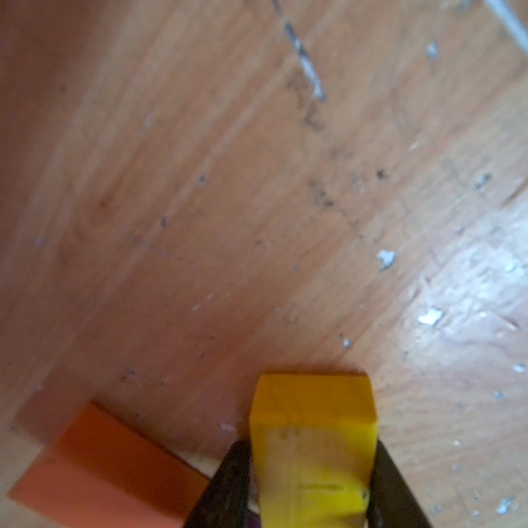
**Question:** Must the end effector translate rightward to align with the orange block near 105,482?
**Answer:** no

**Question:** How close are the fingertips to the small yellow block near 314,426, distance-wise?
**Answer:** about 31 mm

